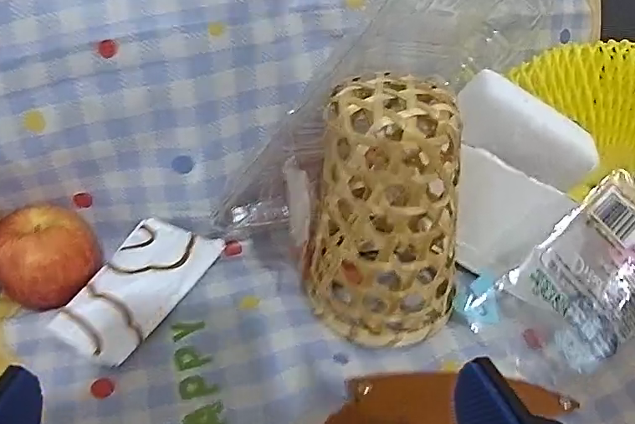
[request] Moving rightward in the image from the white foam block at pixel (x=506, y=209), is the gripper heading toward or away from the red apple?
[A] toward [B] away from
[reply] B
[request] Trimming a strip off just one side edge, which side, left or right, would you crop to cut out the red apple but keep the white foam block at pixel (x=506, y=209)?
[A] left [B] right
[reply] A
